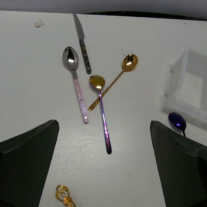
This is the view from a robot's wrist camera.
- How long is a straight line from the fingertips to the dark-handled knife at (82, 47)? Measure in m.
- 0.382 meters, roughly.
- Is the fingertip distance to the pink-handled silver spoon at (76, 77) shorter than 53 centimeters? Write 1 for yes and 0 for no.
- 1
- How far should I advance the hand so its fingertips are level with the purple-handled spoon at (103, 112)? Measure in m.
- Approximately 0.163 meters.
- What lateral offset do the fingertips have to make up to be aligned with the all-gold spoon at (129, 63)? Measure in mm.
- About 58 millimeters to the right.
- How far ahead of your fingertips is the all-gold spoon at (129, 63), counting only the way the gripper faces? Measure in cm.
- Around 30.4 centimeters to go.
